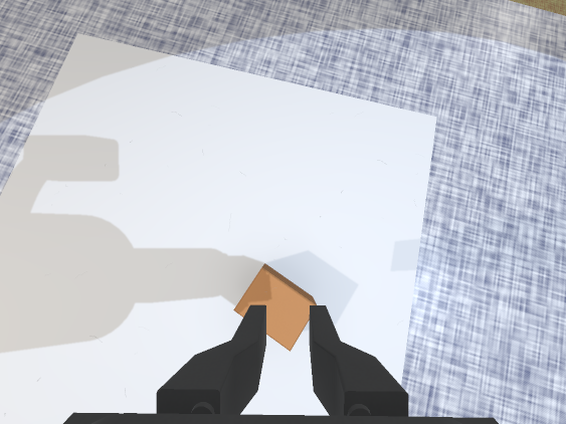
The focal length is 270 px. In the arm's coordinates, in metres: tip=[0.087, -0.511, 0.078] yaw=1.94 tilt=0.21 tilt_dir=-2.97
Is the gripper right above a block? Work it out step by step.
Block: pixel (279, 305)
Where the gripper would land: (286, 299)
Gap right in the image ≈ -0.004 m
Gap up in the image ≈ -0.004 m
Image right, in the arm's axes = (cos(yaw), sin(yaw)) = (cos(1.94), sin(1.94)) = (-0.361, 0.933)
Image up, in the arm's axes = (-sin(yaw), cos(yaw)) = (-0.933, -0.361)
Move = gap right × image right + gap up × image up = -0.004 × (-0.361, 0.933) + (-0.004) × (-0.933, -0.361) = (0.005, -0.002) m
Goal = tip + move = (0.087, -0.511) + (0.005, -0.002) = (0.092, -0.513) m
Length of the move = √(0.005² + (-0.002)²) = 0.005 m
Lined up (within 0.02 m)? 0.005 < 0.02, so yes
